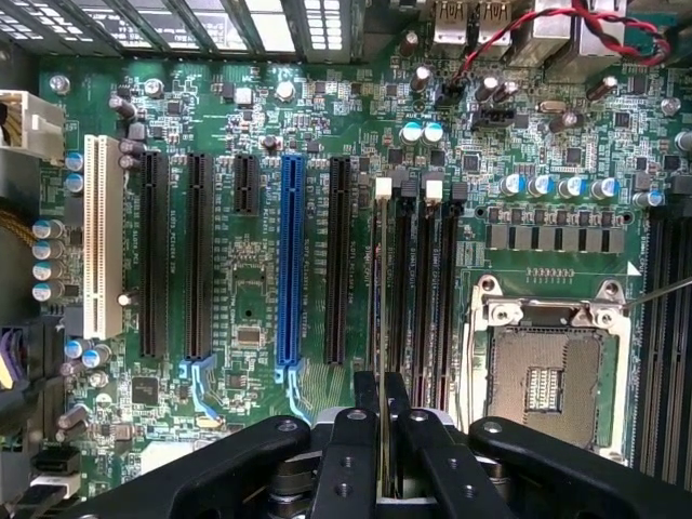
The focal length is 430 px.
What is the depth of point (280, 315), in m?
0.185
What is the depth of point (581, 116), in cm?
18.7
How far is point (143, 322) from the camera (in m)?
0.186
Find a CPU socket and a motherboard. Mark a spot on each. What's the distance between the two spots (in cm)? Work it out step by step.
CPU socket: pixel (545, 385), depth ≈ 19.2 cm
Motherboard: pixel (254, 292), depth ≈ 19.3 cm
Difference across the image ≈ 13.9 cm
Depth difference = 19.3 - 19.2 = 0.1 cm
Straight-line distance = √(difference across the image² + depth difference²) = √(13.9² + 0.1²) = 13.9 cm
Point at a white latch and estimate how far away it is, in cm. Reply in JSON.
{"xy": [382, 186], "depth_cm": 17.3}
